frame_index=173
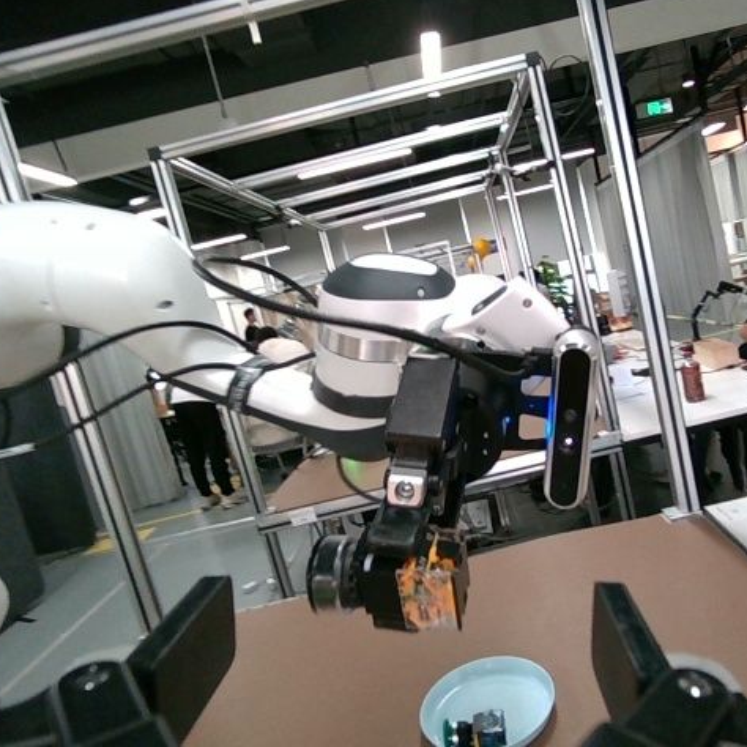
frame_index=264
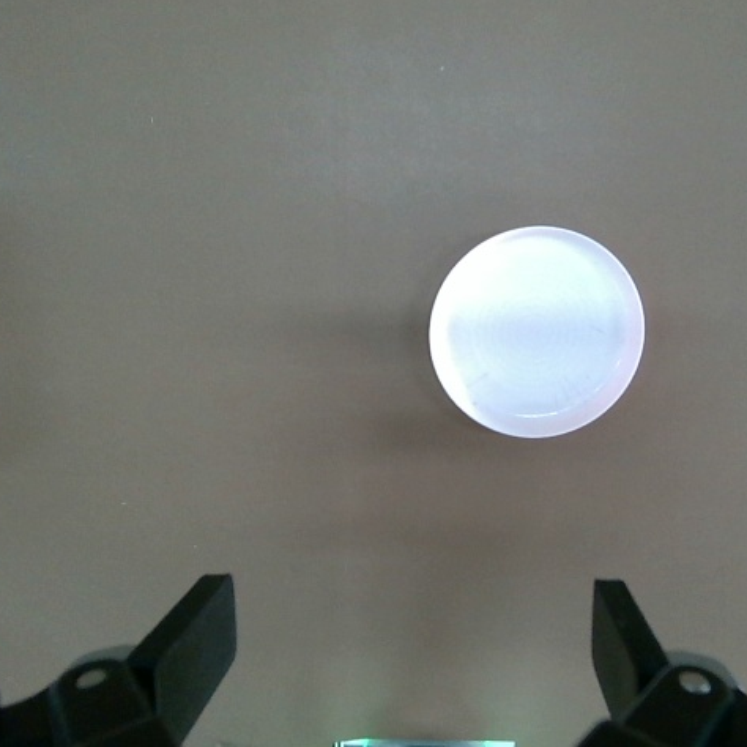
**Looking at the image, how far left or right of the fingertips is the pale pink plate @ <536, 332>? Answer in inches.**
It's 3.3 inches right.

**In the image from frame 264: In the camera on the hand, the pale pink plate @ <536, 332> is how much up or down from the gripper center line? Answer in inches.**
Just 1.9 inches up.

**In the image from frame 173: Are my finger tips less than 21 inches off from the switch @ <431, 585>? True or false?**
true

